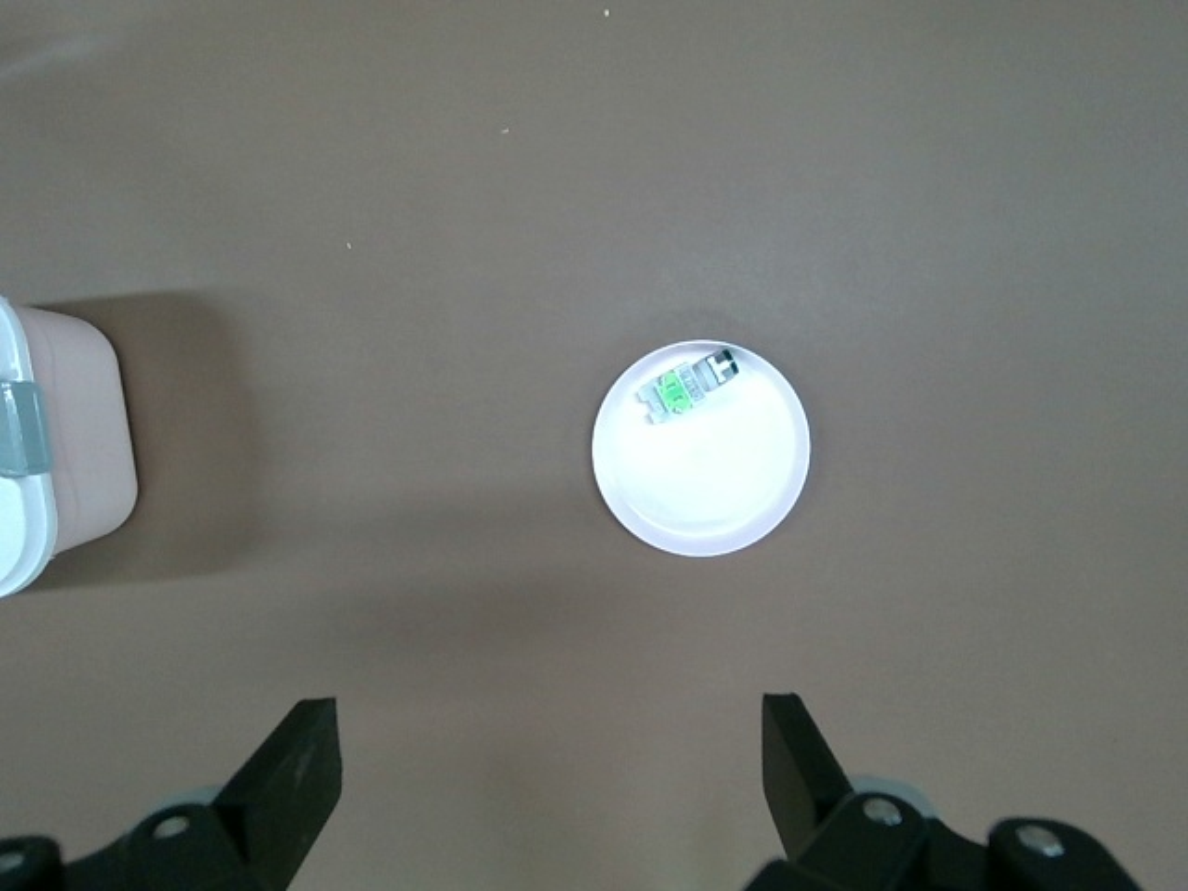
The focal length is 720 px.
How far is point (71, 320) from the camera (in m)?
0.60
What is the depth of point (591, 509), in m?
0.64
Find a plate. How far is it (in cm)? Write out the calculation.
Pixel: (698, 483)
Endpoints: (593, 448), (810, 448)
Size in the image = 810 − 593 = 217 px
Actual size ≈ 18.6 cm
Depth = focal length × actual size / size in the image = 720 × 18.6 / 217 = 61.7 cm
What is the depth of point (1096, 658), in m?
0.63
